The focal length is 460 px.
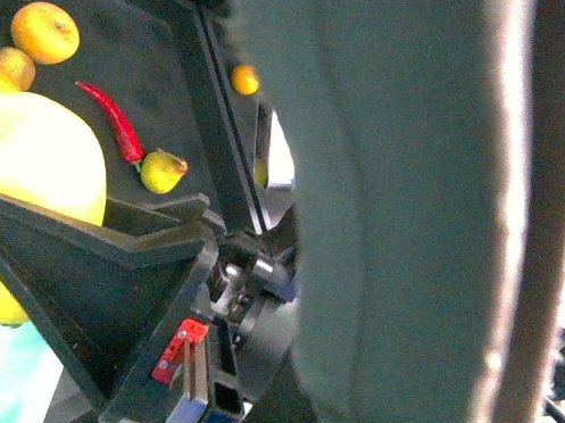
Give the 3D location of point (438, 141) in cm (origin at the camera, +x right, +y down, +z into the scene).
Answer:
(2.7, -1.2, 7.7)

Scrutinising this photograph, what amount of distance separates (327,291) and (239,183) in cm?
86.7

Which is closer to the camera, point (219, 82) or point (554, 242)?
point (554, 242)

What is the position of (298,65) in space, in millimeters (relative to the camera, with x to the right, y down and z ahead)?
(3, -28, 85)

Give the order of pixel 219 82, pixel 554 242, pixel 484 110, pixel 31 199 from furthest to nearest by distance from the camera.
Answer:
pixel 219 82, pixel 31 199, pixel 554 242, pixel 484 110

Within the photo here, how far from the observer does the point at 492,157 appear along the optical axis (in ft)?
0.247

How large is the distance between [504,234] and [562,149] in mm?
24

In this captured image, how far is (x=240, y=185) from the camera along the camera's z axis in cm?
96.1

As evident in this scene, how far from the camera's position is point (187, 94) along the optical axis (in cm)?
99.8

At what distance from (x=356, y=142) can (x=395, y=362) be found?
0.049 meters

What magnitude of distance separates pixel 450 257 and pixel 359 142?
28mm

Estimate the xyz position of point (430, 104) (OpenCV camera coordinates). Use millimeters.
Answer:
(25, -18, 75)

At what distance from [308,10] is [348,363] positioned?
77 millimetres

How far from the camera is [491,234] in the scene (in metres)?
0.081

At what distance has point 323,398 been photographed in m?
0.118

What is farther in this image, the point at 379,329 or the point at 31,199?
the point at 31,199

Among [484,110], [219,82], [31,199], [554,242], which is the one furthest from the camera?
[219,82]

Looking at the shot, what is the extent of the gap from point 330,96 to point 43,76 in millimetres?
722

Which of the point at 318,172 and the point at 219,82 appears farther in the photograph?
the point at 219,82

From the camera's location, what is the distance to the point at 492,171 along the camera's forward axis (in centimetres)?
7.6

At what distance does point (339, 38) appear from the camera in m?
0.076

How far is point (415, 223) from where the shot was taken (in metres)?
0.086

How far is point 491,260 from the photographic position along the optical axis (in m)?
0.082
